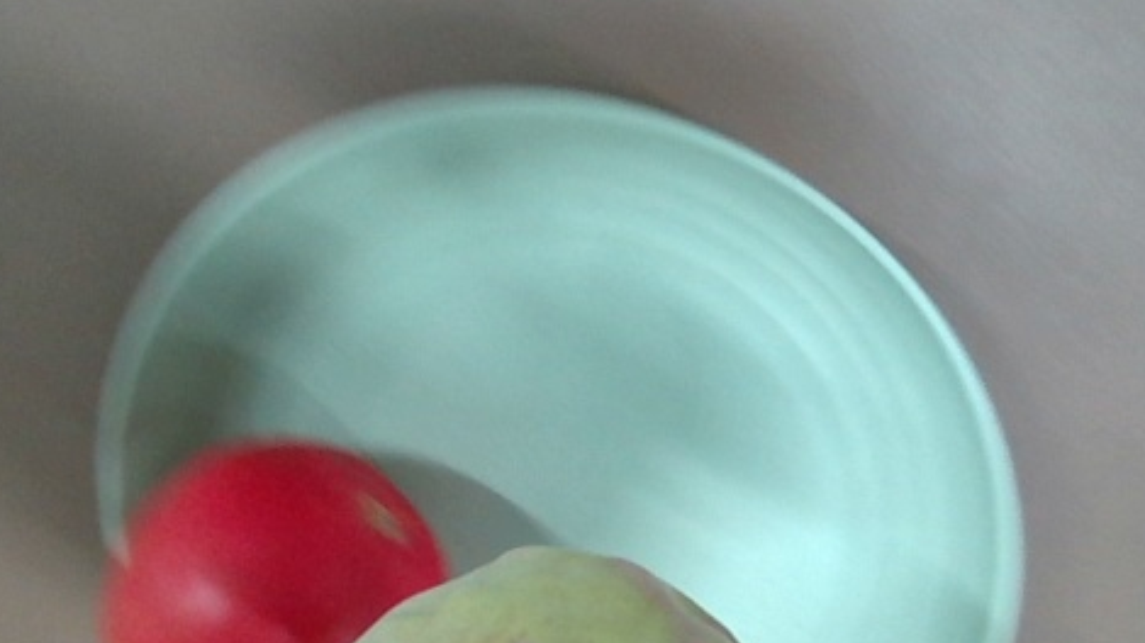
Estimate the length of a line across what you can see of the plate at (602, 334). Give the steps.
True size: about 23.0 cm
Edge pixels: (158, 257), (1020, 529)
Apparent size = sqrt((1020 - 158)^2 + (529 - 257)^2) = 904 px
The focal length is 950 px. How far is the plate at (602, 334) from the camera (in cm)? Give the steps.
Distance = focal length * true size / apparent size = 950 * 23.0 / 904 = 24.2 cm
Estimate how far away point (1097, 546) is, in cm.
23.5
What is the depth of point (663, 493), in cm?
24.3
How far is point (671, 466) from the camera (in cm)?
24.1
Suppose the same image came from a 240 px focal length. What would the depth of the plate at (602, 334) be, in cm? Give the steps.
Distance = focal length * true size / apparent size = 240 * 23.0 / 904 = 6.1 cm
